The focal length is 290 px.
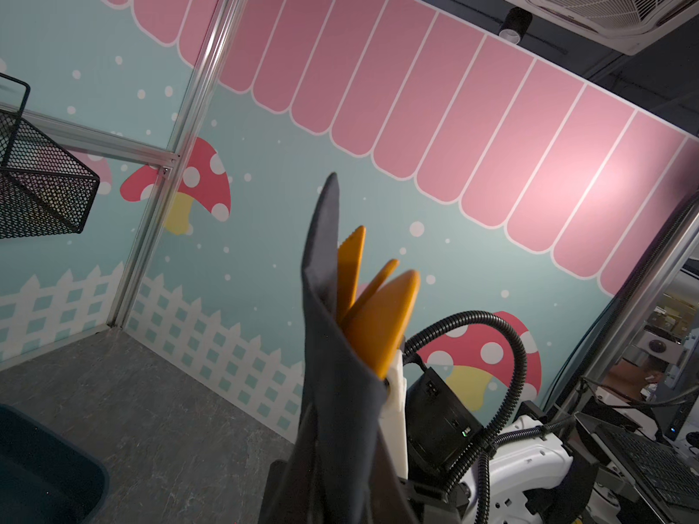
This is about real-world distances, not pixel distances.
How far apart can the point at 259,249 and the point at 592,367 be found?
75.3 cm

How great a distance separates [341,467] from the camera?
2.43 inches

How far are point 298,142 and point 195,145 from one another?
0.863 feet

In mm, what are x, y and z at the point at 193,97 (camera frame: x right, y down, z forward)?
(-361, -355, 651)

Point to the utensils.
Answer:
(382, 318)

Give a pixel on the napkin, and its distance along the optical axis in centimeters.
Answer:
[337, 408], 6.3 centimeters

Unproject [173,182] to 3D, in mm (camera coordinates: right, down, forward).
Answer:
(-436, -183, 701)

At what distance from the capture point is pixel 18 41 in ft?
1.198

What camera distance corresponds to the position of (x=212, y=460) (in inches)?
22.64

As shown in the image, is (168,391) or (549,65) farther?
(168,391)

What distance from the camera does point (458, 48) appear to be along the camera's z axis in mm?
592

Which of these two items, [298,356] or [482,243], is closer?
[482,243]

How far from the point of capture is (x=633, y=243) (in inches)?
23.98

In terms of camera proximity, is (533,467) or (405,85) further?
(405,85)

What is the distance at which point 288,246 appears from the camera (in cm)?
69.4

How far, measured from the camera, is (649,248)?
608mm

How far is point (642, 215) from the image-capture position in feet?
1.972

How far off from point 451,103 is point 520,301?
0.417 meters

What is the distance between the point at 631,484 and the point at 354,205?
2.214ft
